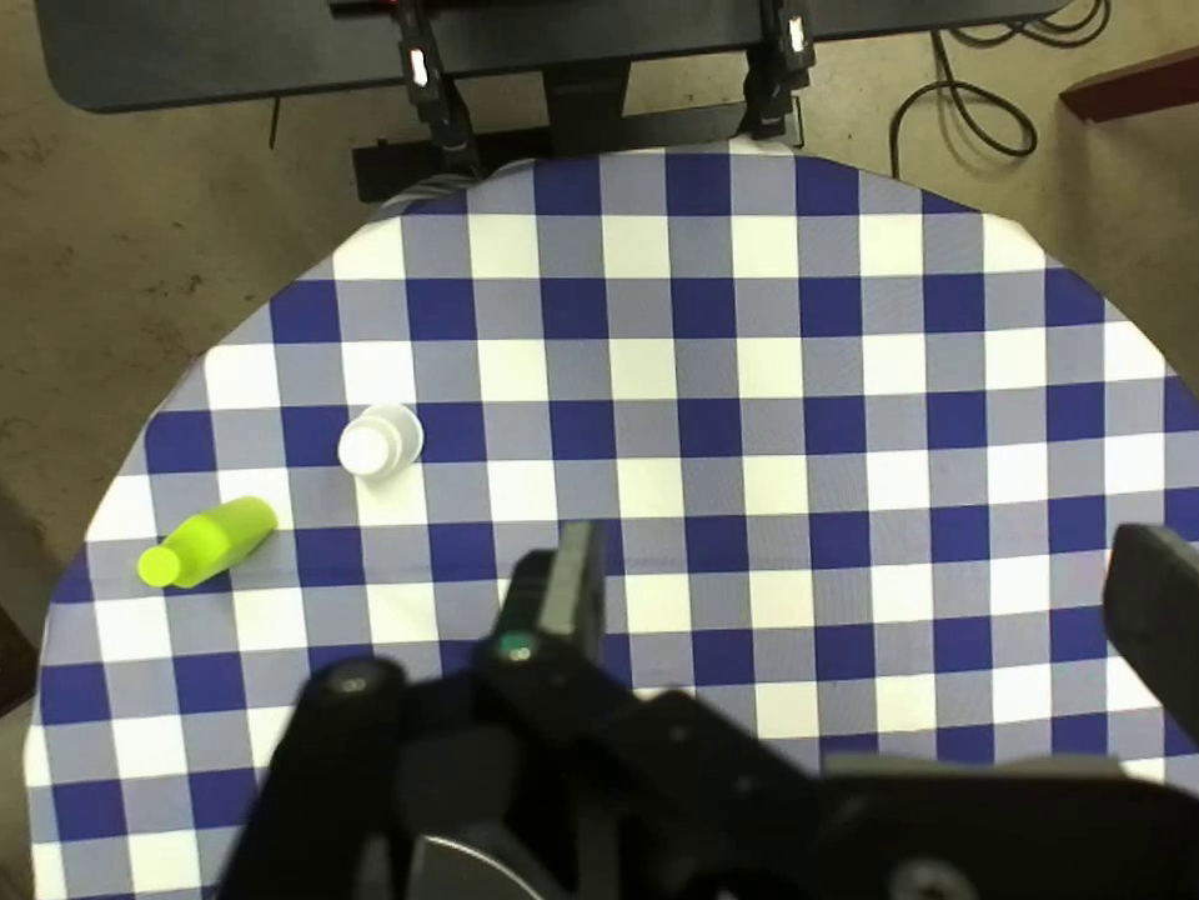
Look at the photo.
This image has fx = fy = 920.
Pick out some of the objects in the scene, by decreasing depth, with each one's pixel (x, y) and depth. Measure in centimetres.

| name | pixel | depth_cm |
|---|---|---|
| white bottle | [381, 440] | 53.8 |
| lime green bottle | [214, 540] | 51.2 |

